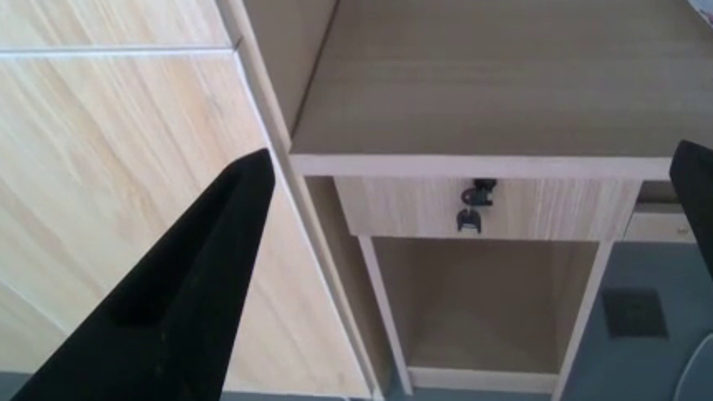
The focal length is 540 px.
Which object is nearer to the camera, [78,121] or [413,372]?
[78,121]

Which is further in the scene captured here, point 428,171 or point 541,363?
point 541,363

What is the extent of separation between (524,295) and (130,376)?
985 mm

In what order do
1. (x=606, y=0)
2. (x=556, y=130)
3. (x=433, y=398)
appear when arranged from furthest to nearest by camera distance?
(x=433, y=398) > (x=606, y=0) > (x=556, y=130)

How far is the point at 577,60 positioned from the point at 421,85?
157 mm

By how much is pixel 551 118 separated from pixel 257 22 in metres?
0.261

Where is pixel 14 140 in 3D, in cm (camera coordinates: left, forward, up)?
(31.6, 53.9, 5.7)

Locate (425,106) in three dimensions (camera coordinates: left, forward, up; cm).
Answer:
(-6.5, 50.1, 8.7)

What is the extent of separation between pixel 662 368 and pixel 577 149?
2.535ft

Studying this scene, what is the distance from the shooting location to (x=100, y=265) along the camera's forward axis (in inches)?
28.46

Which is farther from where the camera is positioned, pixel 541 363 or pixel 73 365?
pixel 541 363

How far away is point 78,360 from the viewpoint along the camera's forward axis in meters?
0.082

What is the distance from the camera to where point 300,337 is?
0.810 m

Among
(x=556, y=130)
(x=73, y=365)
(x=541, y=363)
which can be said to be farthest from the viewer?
(x=541, y=363)

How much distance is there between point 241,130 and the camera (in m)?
0.475

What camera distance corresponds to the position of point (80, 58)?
0.442 m

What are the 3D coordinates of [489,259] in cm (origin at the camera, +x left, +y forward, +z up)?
(-26.2, 104.2, -11.6)

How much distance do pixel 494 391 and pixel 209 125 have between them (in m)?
0.797

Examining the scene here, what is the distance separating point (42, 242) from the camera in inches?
27.42

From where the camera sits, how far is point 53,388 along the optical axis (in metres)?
0.078

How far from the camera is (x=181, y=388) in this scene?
0.089 m

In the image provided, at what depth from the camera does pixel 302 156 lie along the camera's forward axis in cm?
48.8

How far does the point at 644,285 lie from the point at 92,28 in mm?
1077
